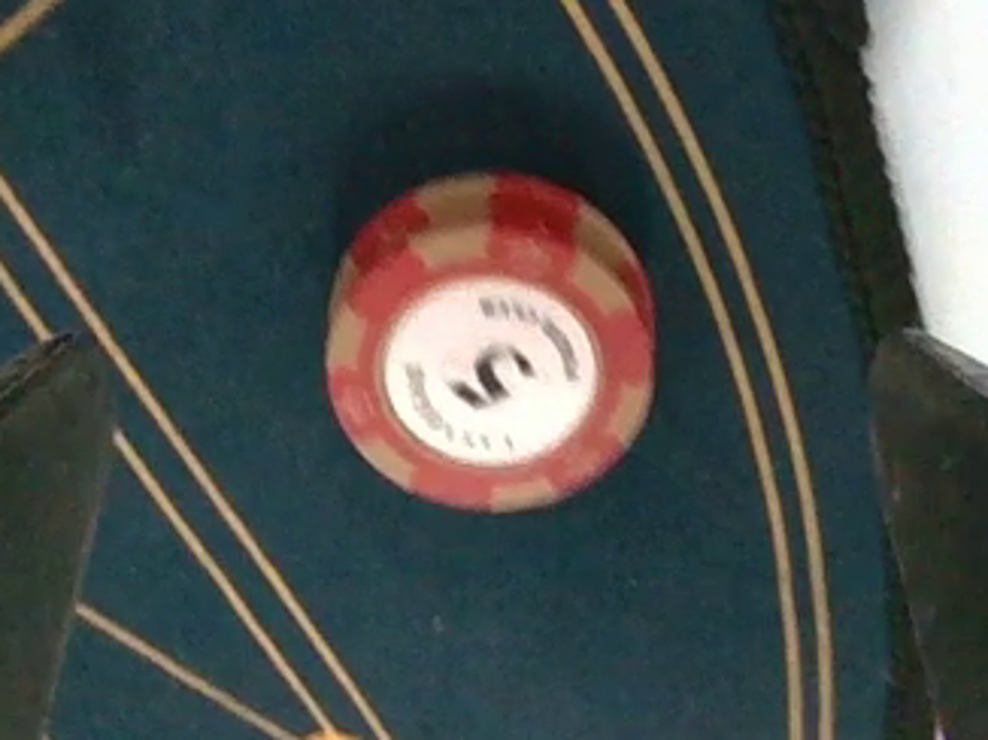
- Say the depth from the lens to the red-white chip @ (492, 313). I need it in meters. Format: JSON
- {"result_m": 0.157}
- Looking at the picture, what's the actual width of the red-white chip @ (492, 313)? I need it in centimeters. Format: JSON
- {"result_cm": 3.9}
